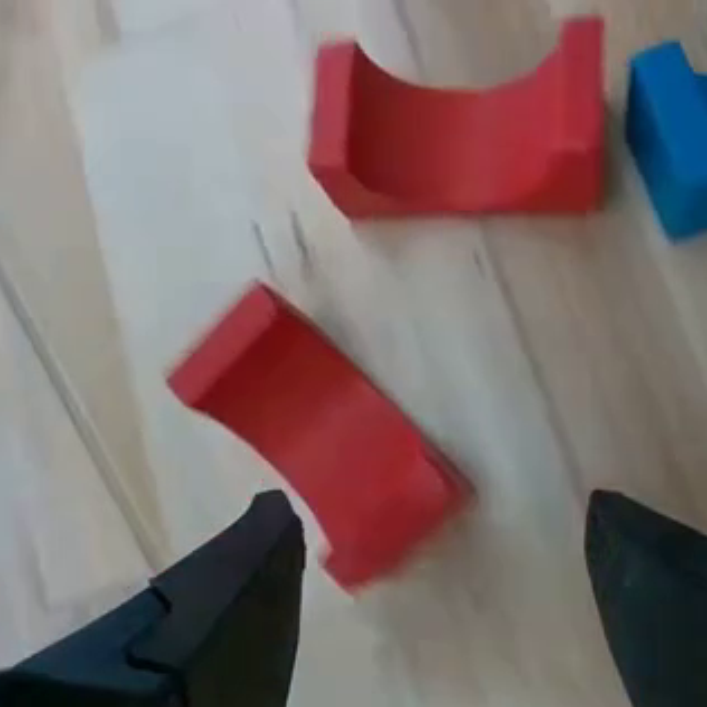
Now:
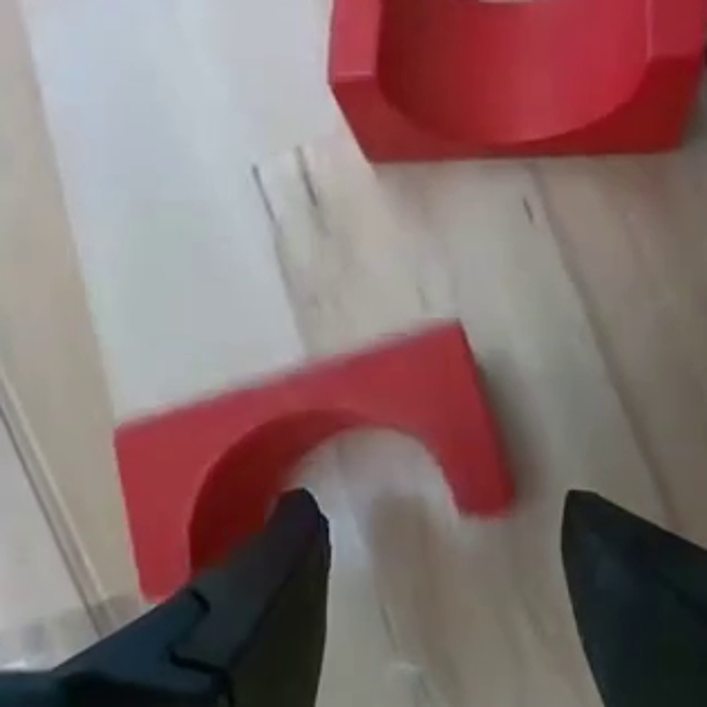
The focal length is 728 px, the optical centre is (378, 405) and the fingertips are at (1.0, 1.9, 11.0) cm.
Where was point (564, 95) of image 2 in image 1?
[501, 172]
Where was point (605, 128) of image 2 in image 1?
[531, 200]
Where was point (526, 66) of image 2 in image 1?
[472, 146]
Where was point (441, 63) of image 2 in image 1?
[403, 145]
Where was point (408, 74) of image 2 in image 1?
[374, 157]
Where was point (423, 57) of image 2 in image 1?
[387, 141]
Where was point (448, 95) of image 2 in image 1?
[409, 170]
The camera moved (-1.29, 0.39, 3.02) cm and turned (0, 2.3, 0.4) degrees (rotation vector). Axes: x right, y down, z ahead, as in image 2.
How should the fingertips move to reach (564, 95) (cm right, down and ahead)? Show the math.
Match in image 1: (501, 172)
Lens distortion: small
Corrected for the turn = (501, 172) rotated by (0, -2.3, -0.4) degrees = (470, 173)
Disparity in x = 470 − 564 = -94 px
Pixels from centre = 470 − 378 = 92 px
Depth = (focal length × move right − pixels from centre × move ahead) ÷ disparity = (728 × (-1.29) − 92 × 3.02) ÷ (-94) = (-939.12 − 277.84) ÷ (-94) = -1216.96 ÷ (-94) = 12.9 cm
Right of the camera = (x − centre x) × depth ÷ focal length = (564 − 378) × 12.9 ÷ 728 = 3.3 cm
Down from the camera = (y − centre y) × depth ÷ focal length = (95 − 405) × 12.9 ÷ 728 = -5.5 cm
Offset = (right, down, depth) − fingertips = (3.3, -5.5, 12.9) − (1.0, 1.9, 11.0) = (2.3, -7.4, 1.9) cm
Would the fingertips close on that exact spot? no
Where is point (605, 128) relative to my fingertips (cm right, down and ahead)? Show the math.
Match in image 1: (531, 200)
Lens distortion: small
Corrected for the turn = (531, 200) rotated by (0, -2.3, -0.4) degrees = (499, 201)
Disparity in x = 499 − 605 = -106 px
Pixels from centre = 499 − 378 = 121 px
Depth = (focal length × move right − pixels from centre × move ahead) ÷ disparity = (728 × (-1.29) − 121 × 3.02) ÷ (-106) = (-939.12 − 365.42) ÷ (-106) = -1304.54 ÷ (-106) = 12.3 cm
Right of the camera = (x − centre x) × depth ÷ focal length = (605 − 378) × 12.3 ÷ 728 = 3.8 cm
Down from the camera = (y − centre y) × depth ÷ focal length = (128 − 405) × 12.3 ÷ 728 = -4.7 cm
Offset = (right, down, depth) − fingertips = (3.8, -4.7, 12.3) − (1.0, 1.9, 11.0) = (2.8, -6.6, 1.3) cm
Would the fingertips close on that exact spot? no
